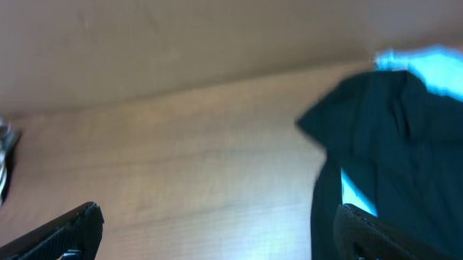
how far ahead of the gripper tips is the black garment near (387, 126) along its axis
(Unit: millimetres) 268
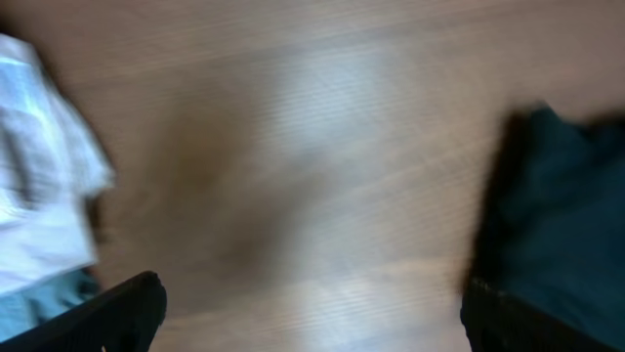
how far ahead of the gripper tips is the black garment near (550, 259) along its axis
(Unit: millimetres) 168
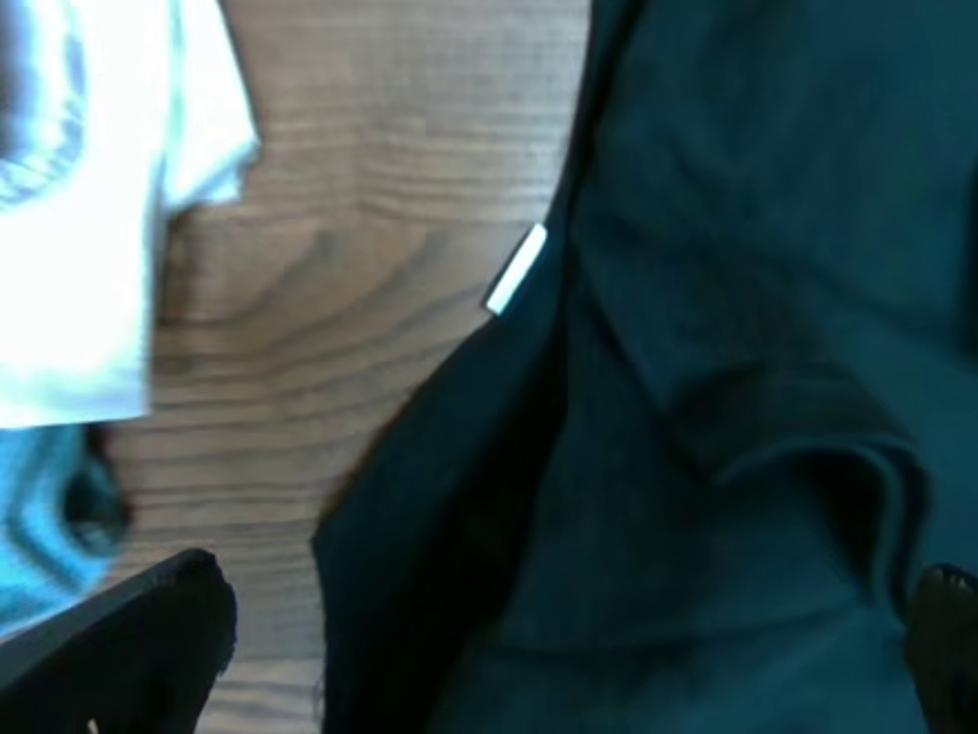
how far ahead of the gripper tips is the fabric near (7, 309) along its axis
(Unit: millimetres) 67
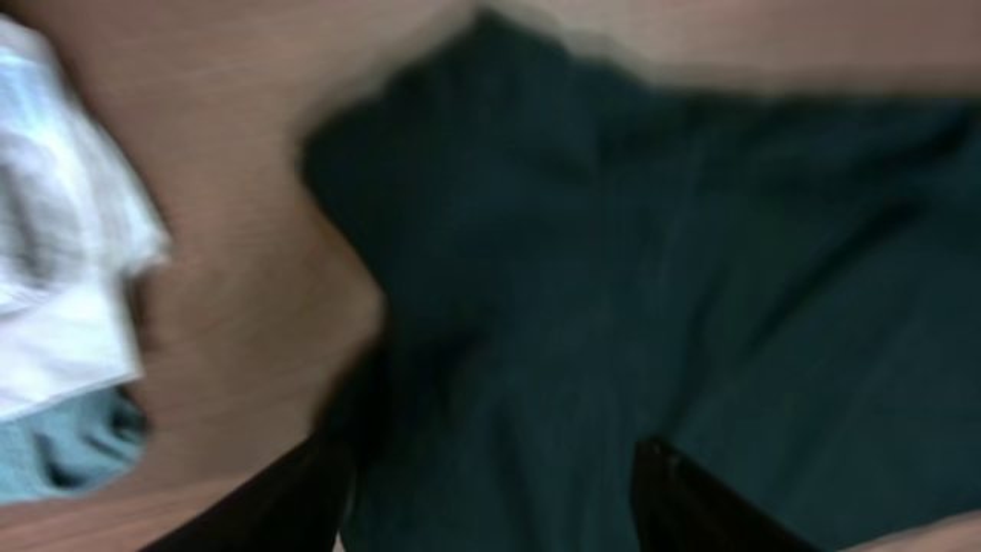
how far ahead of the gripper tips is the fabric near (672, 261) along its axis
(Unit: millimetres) 196
